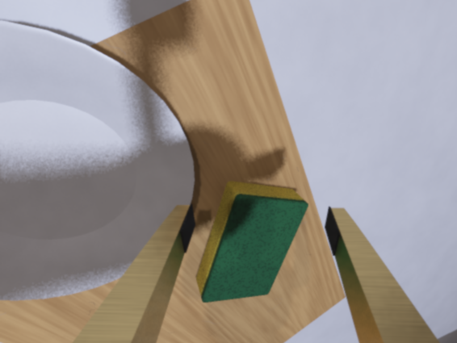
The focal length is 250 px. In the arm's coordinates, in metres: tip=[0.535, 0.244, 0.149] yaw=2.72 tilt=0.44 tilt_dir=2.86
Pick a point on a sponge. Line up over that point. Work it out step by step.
Sponge: pixel (249, 240)
Where the gripper would land: (222, 164)
Gap right in the image ≈ 0.010 m
Gap up in the image ≈ -0.060 m
Image right, in the arm's axes = (cos(yaw), sin(yaw)) = (cos(2.72), sin(2.72)) = (-0.912, 0.409)
Image up, in the arm's axes = (-sin(yaw), cos(yaw)) = (-0.409, -0.912)
Move = gap right × image right + gap up × image up = 0.010 × (-0.912, 0.409) + (-0.060) × (-0.409, -0.912) = (0.015, 0.059) m
New position = tip + move = (0.535, 0.244) + (0.015, 0.059) = (0.550, 0.303) m
Distance to move = √(0.015² + 0.059²) = 0.061 m
Lined up to begin with (within 0.02 m)? 0.061 ≥ 0.02, so no
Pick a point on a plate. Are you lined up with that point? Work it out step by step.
Plate: pixel (79, 165)
Where the gripper would land: (222, 164)
Gap right in the image ≈ -0.093 m
Gap up in the image ≈ 0.019 m
Image right, in the arm's axes = (cos(yaw), sin(yaw)) = (cos(2.72), sin(2.72)) = (-0.912, 0.409)
Image up, in the arm's axes = (-sin(yaw), cos(yaw)) = (-0.409, -0.912)
Move = gap right × image right + gap up × image up = -0.093 × (-0.912, 0.409) + 0.019 × (-0.409, -0.912) = (0.077, -0.055) m
New position = tip + move = (0.535, 0.244) + (0.077, -0.055) = (0.612, 0.189) m
Distance to move = √(0.077² + (-0.055)²) = 0.095 m
Lined up (within 0.02 m)? 0.095 ≥ 0.02, so no
